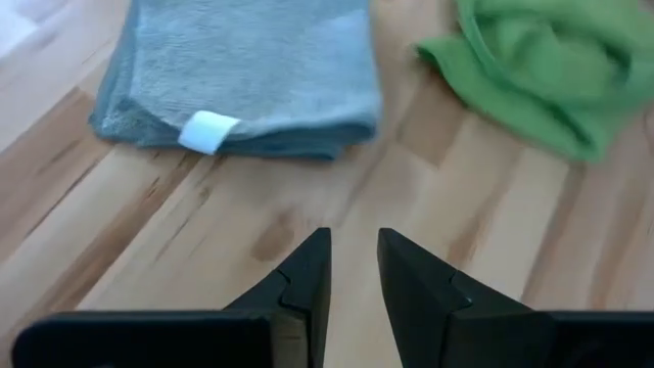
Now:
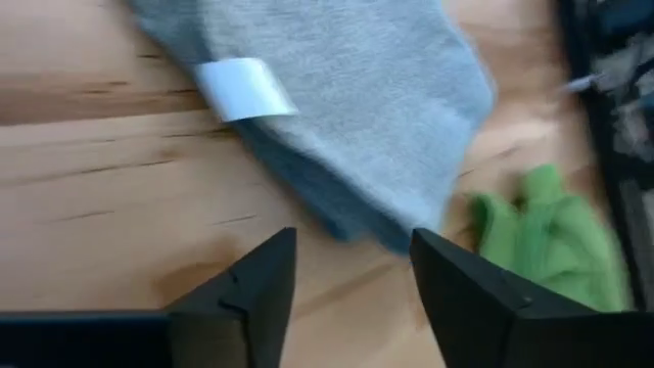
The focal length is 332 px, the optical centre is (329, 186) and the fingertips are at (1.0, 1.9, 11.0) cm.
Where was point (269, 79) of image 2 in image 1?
[215, 113]
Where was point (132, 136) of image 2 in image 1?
[182, 198]
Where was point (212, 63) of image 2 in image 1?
[182, 132]
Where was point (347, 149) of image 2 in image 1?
[292, 106]
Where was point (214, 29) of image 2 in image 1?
[168, 115]
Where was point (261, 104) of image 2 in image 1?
[221, 130]
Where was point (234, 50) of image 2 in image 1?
[185, 116]
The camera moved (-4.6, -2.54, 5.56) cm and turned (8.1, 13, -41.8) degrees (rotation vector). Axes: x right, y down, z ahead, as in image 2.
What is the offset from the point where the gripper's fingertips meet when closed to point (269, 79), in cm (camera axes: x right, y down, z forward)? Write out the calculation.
Match in image 1: (215, 113)
Lens distortion: small
With the camera's turn undone = (215, 113) rotated by (-8.1, -13, 41.8) degrees = (204, 67)
Parallax in x = 204 - 269 = -65 px
Pixels from centre = 204 - 329 = -125 px
Depth = (focal length · move right - pixels from centre · move ahead) / parallax = (332 · (-4.6) - (-125) · 5.56) / (-65) = (-1527.2 - (-695)) / (-65) = -832.2 / (-65) = 12.8 cm
Right of the camera = (x - centre x) · depth / focal length = (269 - 329) · 12.8 / 332 = -2.3 cm
Down from the camera = (y - centre y) · depth / focal length = (79 - 186) · 12.8 / 332 = -4.1 cm
Offset = (right, down, depth) - fingertips = (-2.3, -4.1, 12.8) - (1.0, 1.9, 11.0) = (-3.3, -6.0, 1.8) cm
Would closing now pinch that exact spot? no
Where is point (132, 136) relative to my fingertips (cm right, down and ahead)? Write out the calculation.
Match in image 1: (182, 198)
Lens distortion: small
With the camera's turn undone = (182, 198) rotated by (-8.1, -13, 41.8) degrees = (106, 103)
Parallax in y = 103 - 136 = -33 px
Pixels from centre = 103 - 186 = -83 px
Depth = (focal length · move down - pixels from centre · move ahead) / parallax = (332 · (-2.54) - (-83) · 5.56) / (-33) = (-843.28 - (-461.48)) / (-33) = -381.8 / (-33) = 11.6 cm
Right of the camera = (x - centre x) · depth / focal length = (132 - 329) · 11.6 / 332 = -6.9 cm
Down from the camera = (y - centre y) · depth / focal length = (136 - 186) · 11.6 / 332 = -1.7 cm
Offset = (right, down, depth) - fingertips = (-6.9, -1.7, 11.6) - (1.0, 1.9, 11.0) = (-7.9, -3.6, 0.6) cm
Would closing now pinch that exact spot? no
